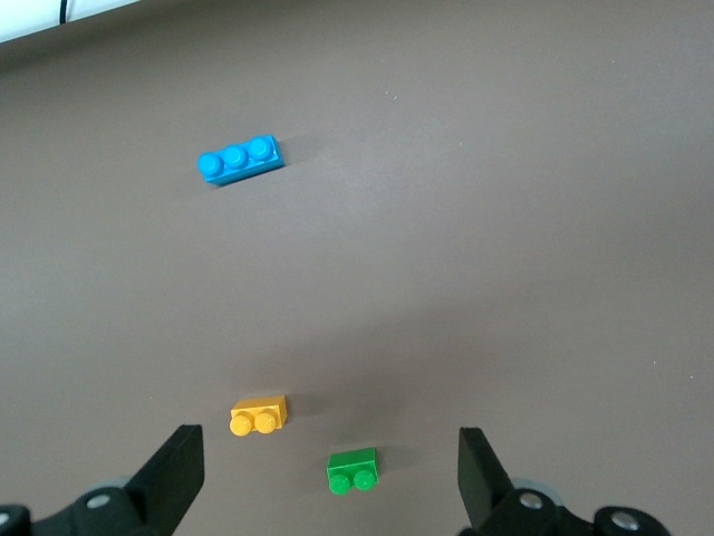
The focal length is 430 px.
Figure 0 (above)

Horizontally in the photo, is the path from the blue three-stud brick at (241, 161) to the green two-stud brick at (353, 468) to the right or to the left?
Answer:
right
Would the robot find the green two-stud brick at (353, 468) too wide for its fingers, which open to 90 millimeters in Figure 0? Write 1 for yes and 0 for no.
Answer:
0
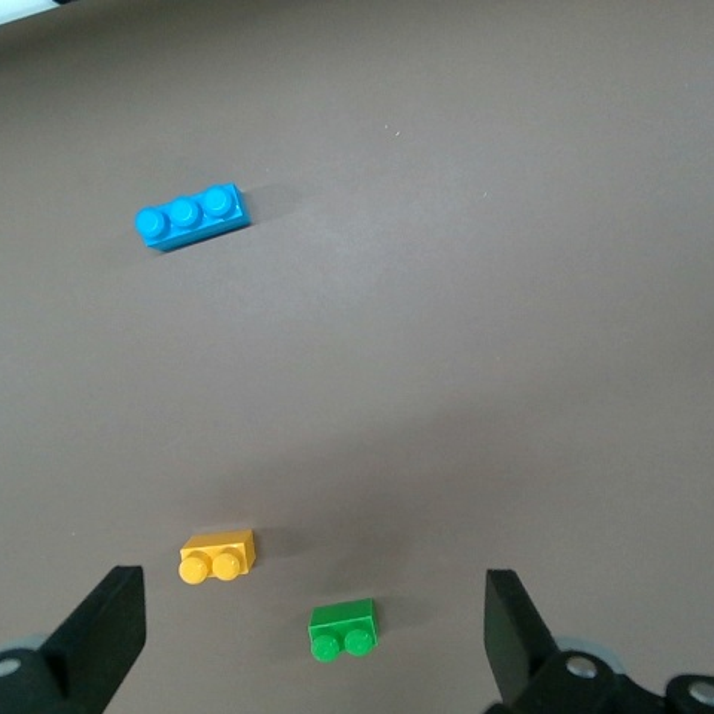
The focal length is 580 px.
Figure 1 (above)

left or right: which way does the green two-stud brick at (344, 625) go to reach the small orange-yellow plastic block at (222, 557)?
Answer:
left
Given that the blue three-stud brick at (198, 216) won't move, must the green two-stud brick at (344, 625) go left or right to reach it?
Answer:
left
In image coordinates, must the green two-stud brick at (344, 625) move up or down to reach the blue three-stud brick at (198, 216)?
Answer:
up
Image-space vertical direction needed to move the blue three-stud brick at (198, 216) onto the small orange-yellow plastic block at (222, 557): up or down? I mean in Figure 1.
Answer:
down
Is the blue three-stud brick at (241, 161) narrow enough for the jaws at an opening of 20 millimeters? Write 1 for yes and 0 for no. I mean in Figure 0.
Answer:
0
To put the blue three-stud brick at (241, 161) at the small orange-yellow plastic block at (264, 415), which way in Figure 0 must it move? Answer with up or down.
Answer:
down
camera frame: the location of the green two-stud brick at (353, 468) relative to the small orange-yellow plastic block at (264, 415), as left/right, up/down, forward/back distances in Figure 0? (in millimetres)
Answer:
109 millimeters to the right, 72 millimeters down, 17 millimeters forward
